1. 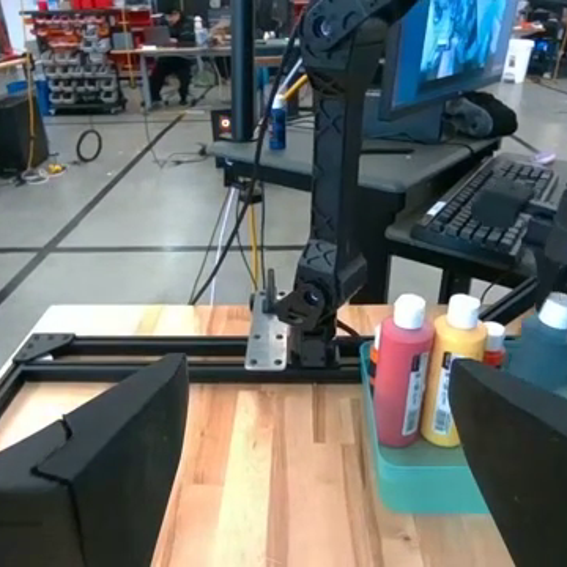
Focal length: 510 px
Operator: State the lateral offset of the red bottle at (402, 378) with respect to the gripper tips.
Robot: 111 millimetres to the right
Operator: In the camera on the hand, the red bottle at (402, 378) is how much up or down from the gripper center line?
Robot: 190 millimetres down
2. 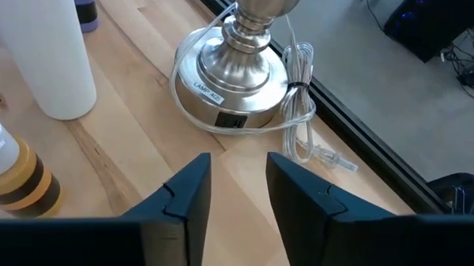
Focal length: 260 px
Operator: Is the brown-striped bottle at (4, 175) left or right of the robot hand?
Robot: left
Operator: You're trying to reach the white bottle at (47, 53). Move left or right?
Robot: left
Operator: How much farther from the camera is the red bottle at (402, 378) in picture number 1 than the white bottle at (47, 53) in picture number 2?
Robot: 312 millimetres
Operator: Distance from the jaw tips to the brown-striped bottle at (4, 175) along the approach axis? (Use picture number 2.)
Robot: 16 millimetres
